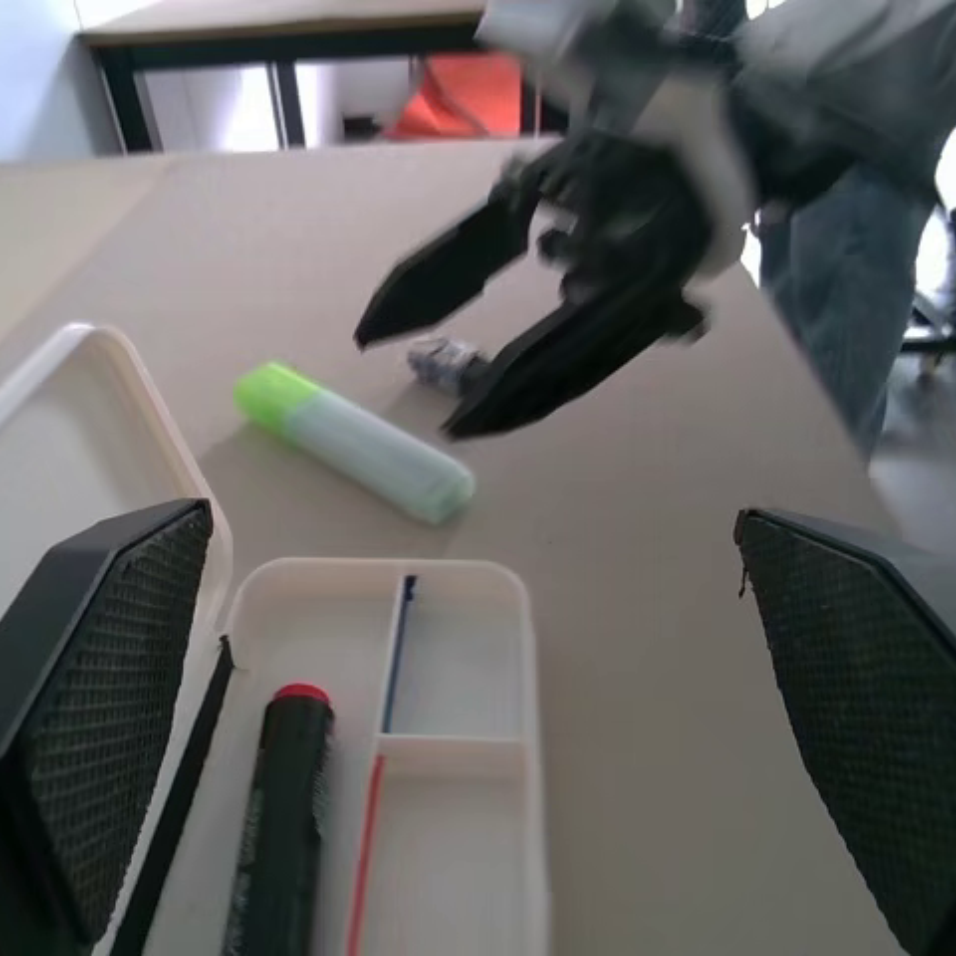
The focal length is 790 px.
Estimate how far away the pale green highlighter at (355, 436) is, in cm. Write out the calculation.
Physical size ≈ 2.5 cm
Edge pixels: (336, 472), (369, 412)
Apparent size = sqrt((369 - 336)^2 + (472 - 412)^2) = 68 px
Depth = focal length * physical size / apparent size = 790 * 2.5 / 68 = 29.0 cm
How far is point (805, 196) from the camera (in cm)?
23.2
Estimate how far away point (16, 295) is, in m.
0.428
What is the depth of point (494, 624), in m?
0.222
